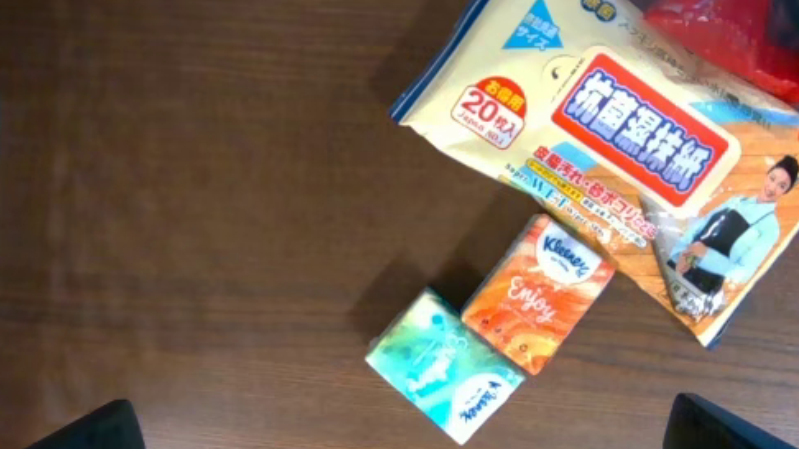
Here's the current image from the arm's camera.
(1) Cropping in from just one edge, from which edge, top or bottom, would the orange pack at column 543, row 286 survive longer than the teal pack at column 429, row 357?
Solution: bottom
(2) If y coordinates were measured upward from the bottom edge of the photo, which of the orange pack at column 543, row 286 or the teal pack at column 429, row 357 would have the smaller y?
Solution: the teal pack
